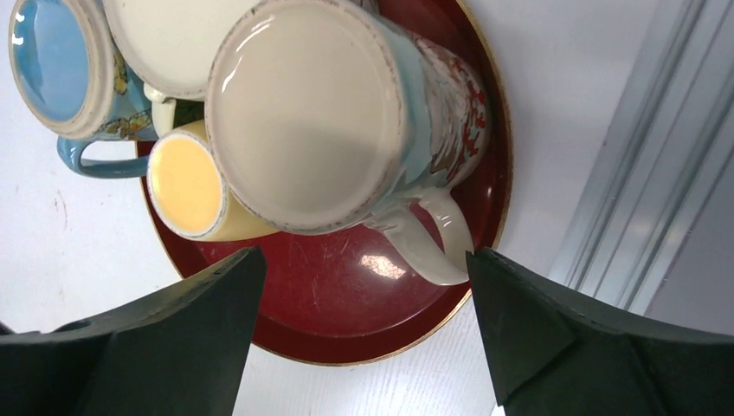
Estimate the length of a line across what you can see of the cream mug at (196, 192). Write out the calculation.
Real span ≈ 6.3 cm
Opposite edges: (160, 139), (229, 240)
Span in pixels = √((229 - 160)² + (240 - 139)²) = 122 px
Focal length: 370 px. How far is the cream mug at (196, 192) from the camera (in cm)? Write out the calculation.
Distance = focal length · real span / span in pixels = 370 · 6.3 / 122 = 19.1 cm
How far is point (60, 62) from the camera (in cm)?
19.3
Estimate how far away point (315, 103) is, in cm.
11.5
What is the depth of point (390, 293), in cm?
27.4
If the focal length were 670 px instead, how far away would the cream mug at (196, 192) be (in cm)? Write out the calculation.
Distance = focal length · real span / span in pixels = 670 · 6.3 / 122 = 34.6 cm
